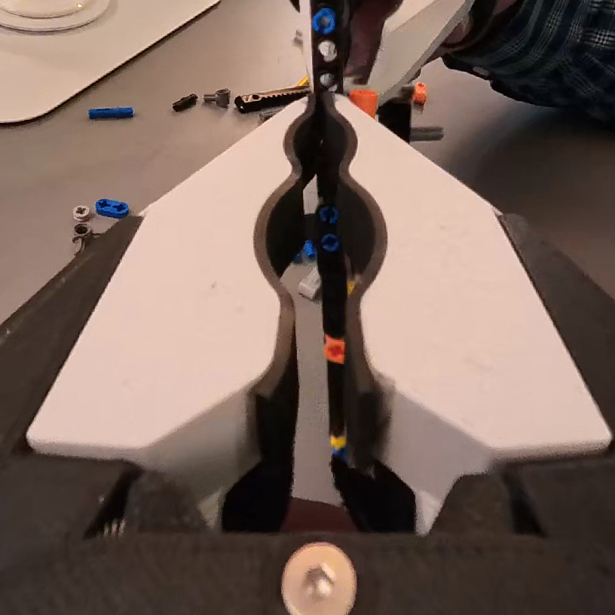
The distance from the camera to the white book stand at (7, 36) is 349 millimetres.
The point at (533, 264) appears at a camera distance of 86 millimetres.
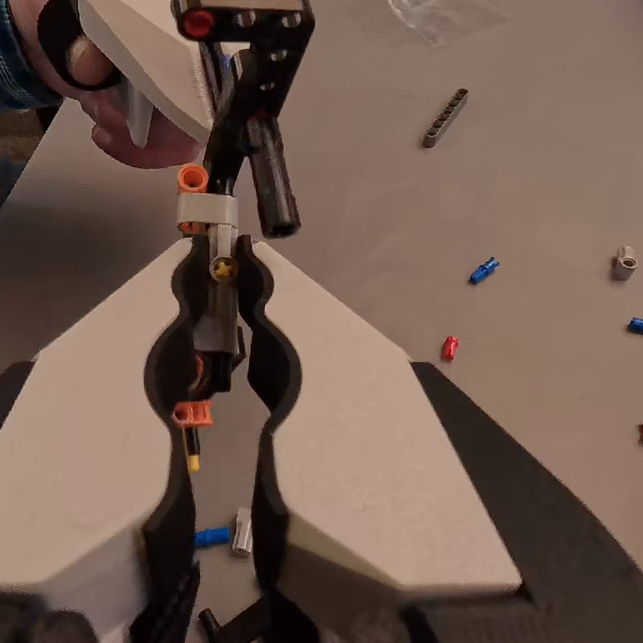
The distance from the camera to the black beam at (444, 117) is 378 millimetres.
The point at (53, 263) appears at a camera distance of 310 millimetres.
